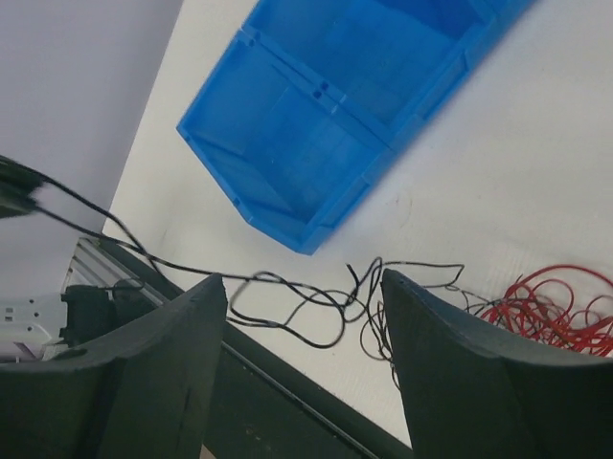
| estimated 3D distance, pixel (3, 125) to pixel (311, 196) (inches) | 23.2 |
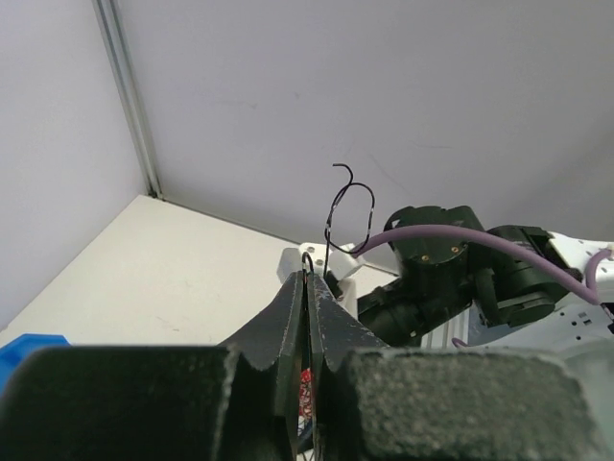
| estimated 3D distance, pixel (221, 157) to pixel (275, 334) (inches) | 31.8 |
